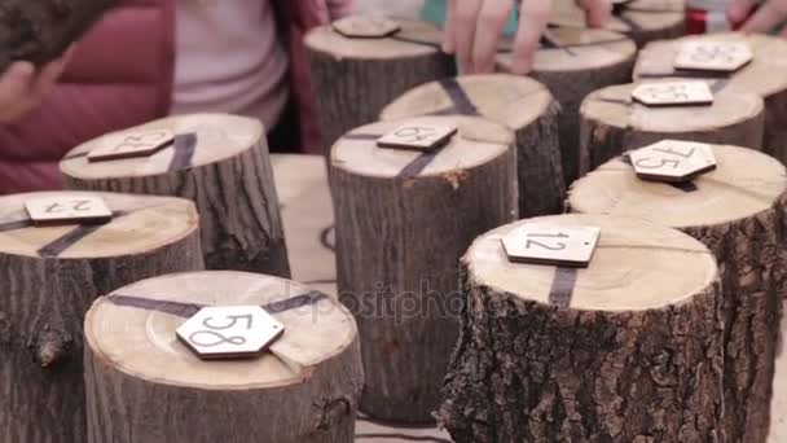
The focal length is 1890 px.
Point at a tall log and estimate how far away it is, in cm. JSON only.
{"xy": [414, 249], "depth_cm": 128.8}
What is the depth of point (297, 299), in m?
1.099
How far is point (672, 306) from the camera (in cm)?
104.7
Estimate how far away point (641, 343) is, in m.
1.050
